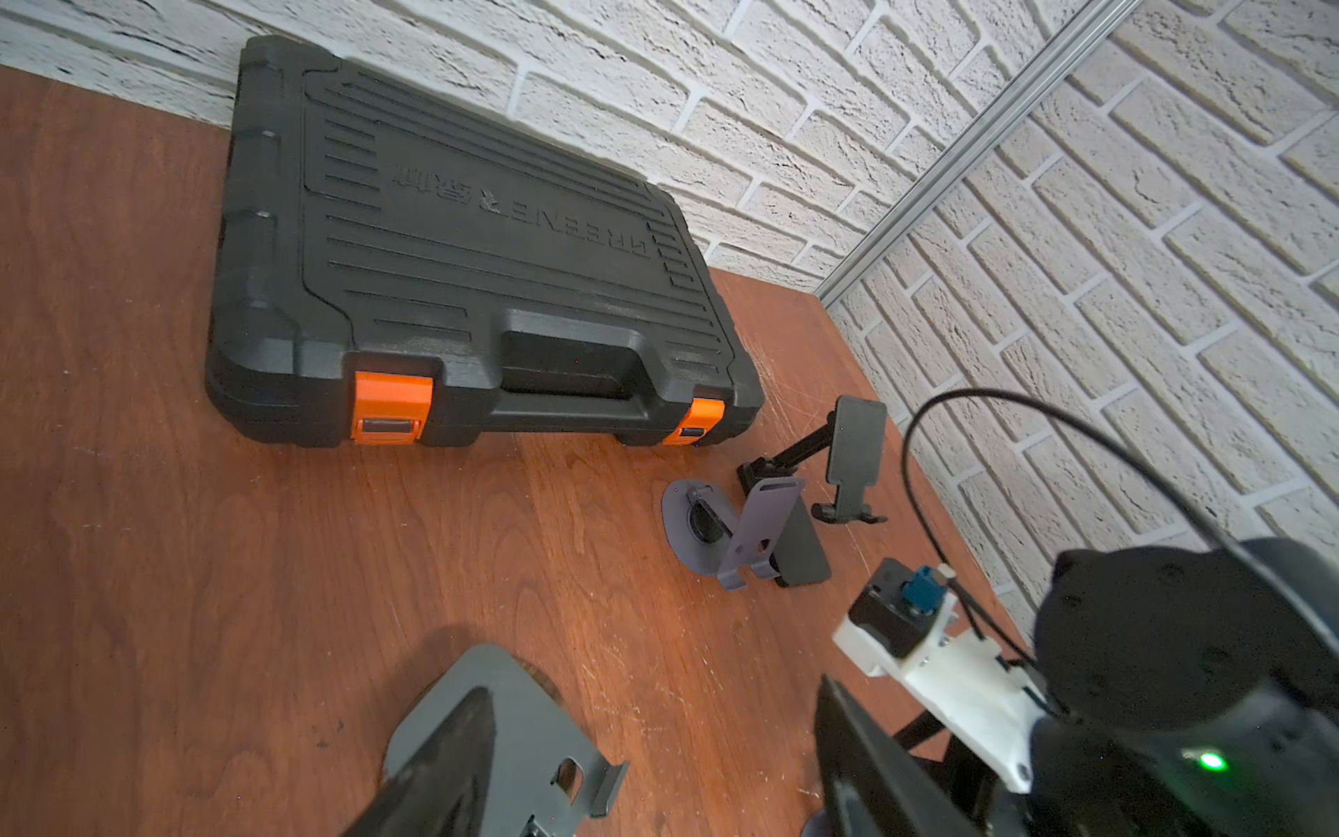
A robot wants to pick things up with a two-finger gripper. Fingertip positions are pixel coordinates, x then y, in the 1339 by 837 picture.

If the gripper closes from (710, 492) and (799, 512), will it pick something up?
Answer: Yes

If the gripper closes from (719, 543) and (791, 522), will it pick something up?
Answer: No

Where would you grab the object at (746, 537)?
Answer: [[718, 520], [798, 508]]

